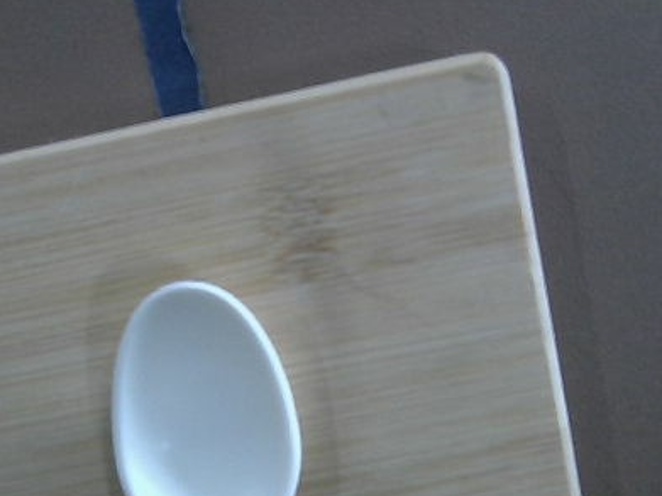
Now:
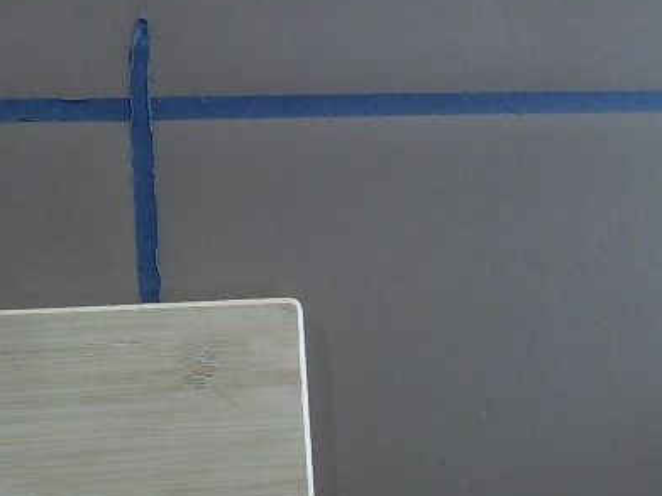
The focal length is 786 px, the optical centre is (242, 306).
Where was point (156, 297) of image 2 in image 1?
[193, 100]
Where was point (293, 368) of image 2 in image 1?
[504, 205]
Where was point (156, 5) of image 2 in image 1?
out of view
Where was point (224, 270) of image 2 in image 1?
[325, 20]
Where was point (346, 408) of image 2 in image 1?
[615, 270]
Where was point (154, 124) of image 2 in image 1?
out of view
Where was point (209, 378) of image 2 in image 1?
[326, 254]
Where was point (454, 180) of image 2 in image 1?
out of view
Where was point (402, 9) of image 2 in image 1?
out of view
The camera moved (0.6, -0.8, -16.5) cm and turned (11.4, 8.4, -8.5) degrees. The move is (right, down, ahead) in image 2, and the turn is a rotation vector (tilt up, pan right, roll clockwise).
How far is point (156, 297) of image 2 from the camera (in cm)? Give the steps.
Match in image 1: (193, 100)
Lens distortion: small
Without the rotation = (193, 100) rotated by (-11.4, -8.4, 8.5) degrees = (98, 245)
Disparity in x = 98 - 156 = -58 px
Pixels from centre = 98 - 242 = -144 px
Depth = (focal length · move right - pixels from centre · move ahead) / disparity = (786 · 0.6 - (-144) · (-16.5)) / (-58) = (471.6 - 2376) / (-58) = -1904.4 / (-58) = 32.8 cm
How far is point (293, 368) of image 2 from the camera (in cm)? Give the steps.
Match in image 1: (504, 205)
Lens distortion: small
Without the rotation = (504, 205) rotated by (-11.4, -8.4, 8.5) degrees = (381, 393)
Disparity in x = 381 - 293 = 88 px
Pixels from centre = 381 - 242 = 139 px
Depth = (focal length · move right - pixels from centre · move ahead) / disparity = (786 · 0.6 - 139 · (-16.5)) / 88 = (471.6 - (-2293.5)) / 88 = 2765.1 / 88 = 31.4 cm
